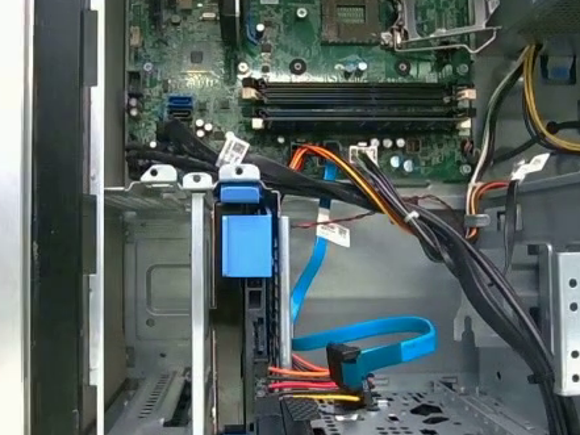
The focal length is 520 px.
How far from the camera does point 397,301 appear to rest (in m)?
0.389

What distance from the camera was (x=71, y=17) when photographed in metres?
0.201

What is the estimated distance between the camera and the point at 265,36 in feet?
1.213

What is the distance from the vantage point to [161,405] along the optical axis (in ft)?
0.909

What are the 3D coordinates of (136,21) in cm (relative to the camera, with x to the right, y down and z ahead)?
(-10.8, -13.8, 35.9)

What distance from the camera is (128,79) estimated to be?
1.143 feet

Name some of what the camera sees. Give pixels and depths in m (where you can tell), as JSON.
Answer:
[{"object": "disk", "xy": [254, 344], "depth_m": 0.225}, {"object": "blue data cable", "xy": [386, 354]}]

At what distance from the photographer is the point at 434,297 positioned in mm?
392

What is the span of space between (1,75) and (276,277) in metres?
0.279

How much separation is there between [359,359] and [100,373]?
103 millimetres

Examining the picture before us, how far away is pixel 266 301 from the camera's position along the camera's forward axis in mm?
227

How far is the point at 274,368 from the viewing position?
0.223m

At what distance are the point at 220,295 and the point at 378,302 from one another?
0.192m

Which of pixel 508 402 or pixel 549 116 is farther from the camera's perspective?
pixel 549 116

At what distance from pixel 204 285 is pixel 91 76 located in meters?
0.098

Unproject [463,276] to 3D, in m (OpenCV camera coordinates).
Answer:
(0.092, 0.032, 0.285)

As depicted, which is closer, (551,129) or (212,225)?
(212,225)

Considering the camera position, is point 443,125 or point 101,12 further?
point 443,125
